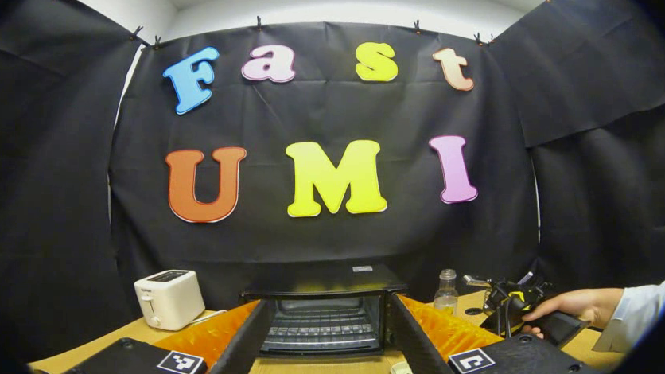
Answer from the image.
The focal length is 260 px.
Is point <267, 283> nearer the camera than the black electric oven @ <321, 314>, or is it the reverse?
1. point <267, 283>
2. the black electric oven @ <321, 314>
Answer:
1.
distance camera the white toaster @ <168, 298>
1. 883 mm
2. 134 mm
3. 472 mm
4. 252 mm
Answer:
3.
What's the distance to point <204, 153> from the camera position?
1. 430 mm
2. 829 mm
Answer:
2.
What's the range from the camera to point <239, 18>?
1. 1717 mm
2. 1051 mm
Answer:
2.
